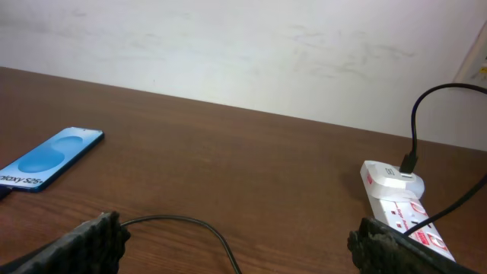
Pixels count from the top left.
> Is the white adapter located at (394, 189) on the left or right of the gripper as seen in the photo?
right
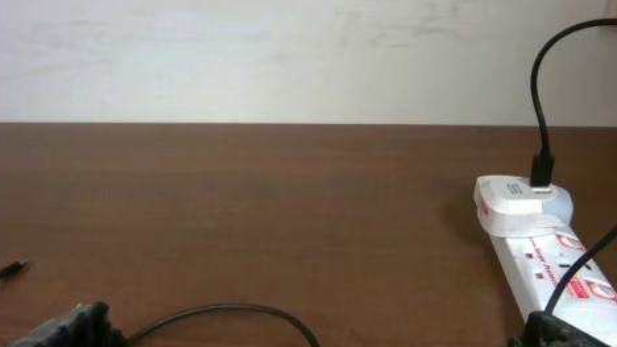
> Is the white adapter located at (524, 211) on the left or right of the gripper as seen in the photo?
right
